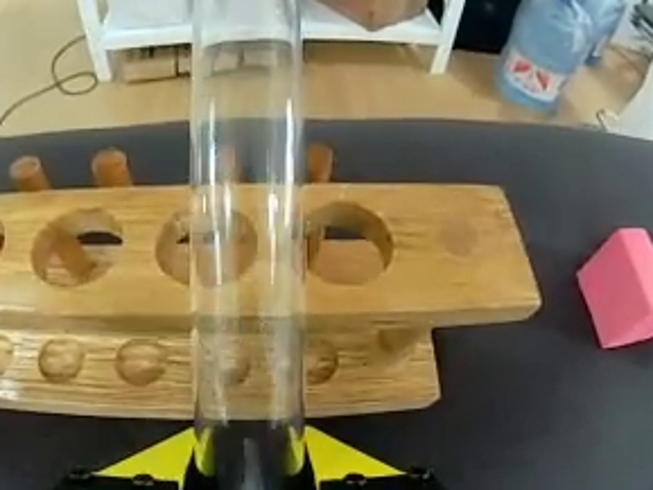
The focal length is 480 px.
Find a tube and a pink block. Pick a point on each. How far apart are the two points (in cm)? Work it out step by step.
Tube: pixel (245, 123), depth ≈ 9.4 cm
Pink block: pixel (622, 281), depth ≈ 16.3 cm
Offset across the image ≈ 16.2 cm
Depth offset = 16.3 - 9.4 = 6.9 cm
Total distance = √(offset across the image² + depth offset²) = √(16.2² + 6.9²) = 17.6 cm
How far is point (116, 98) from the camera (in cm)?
142.5
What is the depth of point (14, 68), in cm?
154.2
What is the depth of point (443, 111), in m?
1.392
